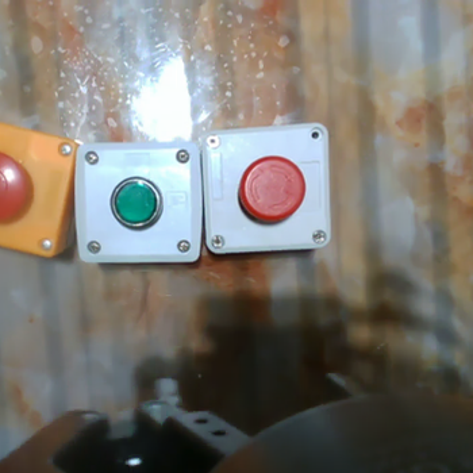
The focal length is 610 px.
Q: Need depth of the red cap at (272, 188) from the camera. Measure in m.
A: about 0.329 meters
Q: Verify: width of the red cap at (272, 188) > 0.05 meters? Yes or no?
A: no
